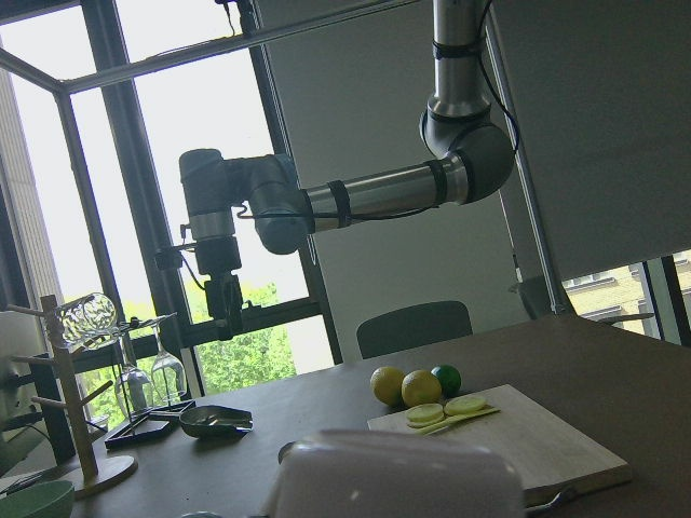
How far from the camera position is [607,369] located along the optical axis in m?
0.806

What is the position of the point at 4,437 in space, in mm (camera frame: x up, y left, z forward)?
(-353, 685, 1002)

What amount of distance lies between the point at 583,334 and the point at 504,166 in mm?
423

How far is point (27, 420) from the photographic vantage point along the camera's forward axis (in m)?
1.102

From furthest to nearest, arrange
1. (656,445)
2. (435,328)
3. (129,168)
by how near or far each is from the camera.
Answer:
1. (129,168)
2. (435,328)
3. (656,445)

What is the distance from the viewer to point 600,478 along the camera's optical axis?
19.03 inches

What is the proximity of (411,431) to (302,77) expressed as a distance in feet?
7.091

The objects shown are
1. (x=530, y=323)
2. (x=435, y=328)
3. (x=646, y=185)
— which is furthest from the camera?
(x=646, y=185)

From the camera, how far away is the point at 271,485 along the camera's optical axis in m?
0.677

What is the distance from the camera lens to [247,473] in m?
0.750

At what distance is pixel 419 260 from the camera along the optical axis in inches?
99.71

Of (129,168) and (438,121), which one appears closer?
(438,121)

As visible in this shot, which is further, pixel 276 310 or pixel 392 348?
pixel 276 310

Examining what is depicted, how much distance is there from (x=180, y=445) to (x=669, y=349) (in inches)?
35.34

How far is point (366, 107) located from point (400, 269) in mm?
825

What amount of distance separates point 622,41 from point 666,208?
2.813 feet

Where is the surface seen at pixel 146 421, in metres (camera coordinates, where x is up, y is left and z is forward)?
(-0.379, 0.474, 1.192)

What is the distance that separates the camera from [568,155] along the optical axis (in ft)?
8.226

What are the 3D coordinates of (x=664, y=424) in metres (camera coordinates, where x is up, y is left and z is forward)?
(-0.188, -0.367, 0.576)

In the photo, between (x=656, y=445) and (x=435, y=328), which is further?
(x=435, y=328)

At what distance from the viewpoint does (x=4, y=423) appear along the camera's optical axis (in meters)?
1.011

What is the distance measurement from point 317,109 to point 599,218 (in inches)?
59.30

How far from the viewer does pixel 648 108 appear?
2478 mm
